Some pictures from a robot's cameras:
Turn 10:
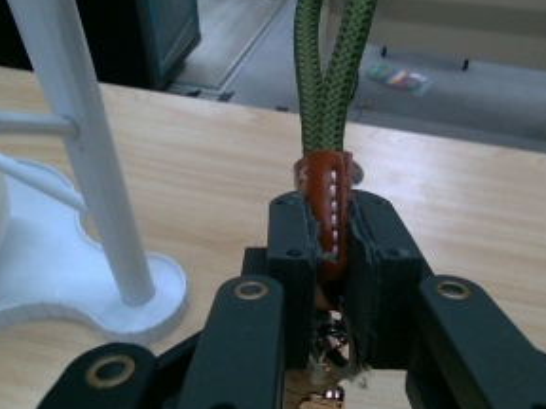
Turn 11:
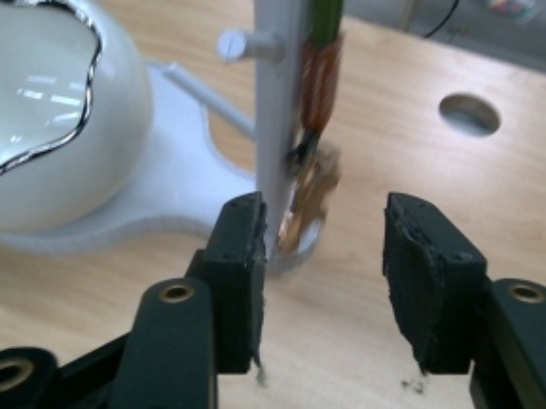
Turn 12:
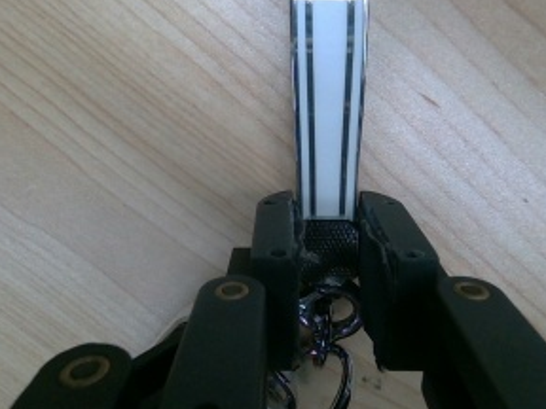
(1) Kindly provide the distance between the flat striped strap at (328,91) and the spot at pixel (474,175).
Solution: roughly 5.2 cm
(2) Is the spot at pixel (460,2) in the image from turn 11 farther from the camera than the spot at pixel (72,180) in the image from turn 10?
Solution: yes
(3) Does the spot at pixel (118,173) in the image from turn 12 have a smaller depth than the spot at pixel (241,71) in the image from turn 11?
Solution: yes
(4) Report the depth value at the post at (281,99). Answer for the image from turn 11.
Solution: roughly 16.4 cm
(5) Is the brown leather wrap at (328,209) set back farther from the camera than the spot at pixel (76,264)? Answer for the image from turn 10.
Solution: no
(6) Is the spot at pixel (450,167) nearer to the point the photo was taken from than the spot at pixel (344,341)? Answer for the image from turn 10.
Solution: no
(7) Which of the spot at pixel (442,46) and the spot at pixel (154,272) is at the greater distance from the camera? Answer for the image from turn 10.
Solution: the spot at pixel (442,46)
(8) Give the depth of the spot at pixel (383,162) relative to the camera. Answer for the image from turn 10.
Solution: roughly 37.5 cm
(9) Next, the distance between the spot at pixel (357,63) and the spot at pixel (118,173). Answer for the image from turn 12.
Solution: roughly 7.0 cm
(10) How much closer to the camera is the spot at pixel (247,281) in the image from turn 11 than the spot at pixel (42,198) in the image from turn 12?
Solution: 4.2 cm
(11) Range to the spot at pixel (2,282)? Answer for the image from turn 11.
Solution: roughly 23.6 cm
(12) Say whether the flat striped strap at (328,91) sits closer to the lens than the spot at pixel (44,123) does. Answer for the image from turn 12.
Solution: yes
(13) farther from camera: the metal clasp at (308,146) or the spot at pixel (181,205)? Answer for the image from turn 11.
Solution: the spot at pixel (181,205)
